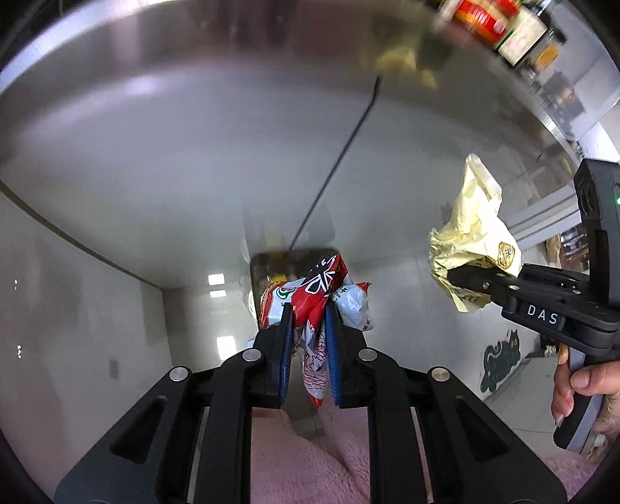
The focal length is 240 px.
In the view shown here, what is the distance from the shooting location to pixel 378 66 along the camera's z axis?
0.392ft

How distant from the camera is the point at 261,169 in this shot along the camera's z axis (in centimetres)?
21.6

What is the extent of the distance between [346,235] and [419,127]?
0.308m

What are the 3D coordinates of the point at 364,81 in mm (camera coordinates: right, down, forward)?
(38, -117, 133)

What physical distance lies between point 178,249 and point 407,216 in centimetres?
42.4

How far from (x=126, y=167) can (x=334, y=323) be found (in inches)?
8.18

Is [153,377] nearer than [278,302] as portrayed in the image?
No

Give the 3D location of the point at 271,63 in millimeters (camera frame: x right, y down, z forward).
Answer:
(-23, -112, 110)

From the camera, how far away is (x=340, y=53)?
10.9cm

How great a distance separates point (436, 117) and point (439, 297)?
100.4 cm

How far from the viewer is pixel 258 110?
0.146 metres

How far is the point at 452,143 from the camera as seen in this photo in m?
0.211

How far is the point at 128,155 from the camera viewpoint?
142 millimetres

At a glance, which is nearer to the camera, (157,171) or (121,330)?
(157,171)

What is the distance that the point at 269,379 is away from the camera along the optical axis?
6.8cm

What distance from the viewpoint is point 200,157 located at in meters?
0.177
